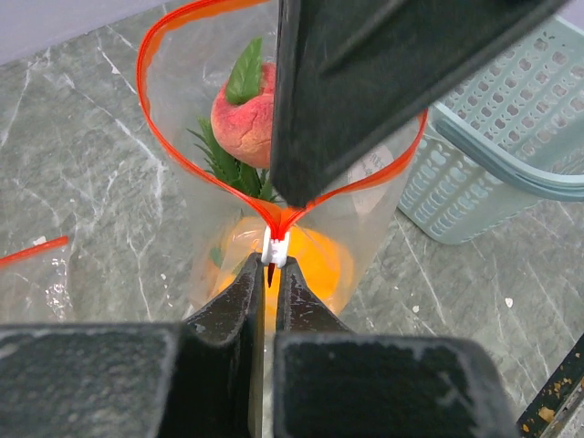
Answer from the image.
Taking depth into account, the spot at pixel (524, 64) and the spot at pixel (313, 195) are 0.401 meters apart.
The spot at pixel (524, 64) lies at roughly 0.376 meters from the camera.
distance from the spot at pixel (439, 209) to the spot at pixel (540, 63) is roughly 0.187 meters
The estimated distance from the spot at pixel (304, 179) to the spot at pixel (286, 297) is 0.033 meters.
